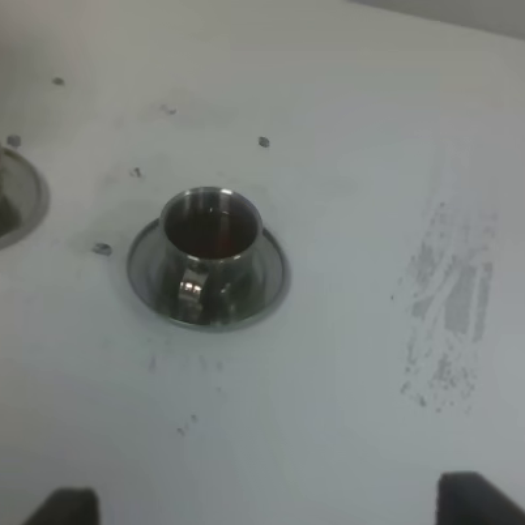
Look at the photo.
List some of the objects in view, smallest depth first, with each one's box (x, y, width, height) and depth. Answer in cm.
metal saucer: [127, 219, 163, 111], 45.4 cm
metal cup: [161, 187, 103, 133], 46.5 cm

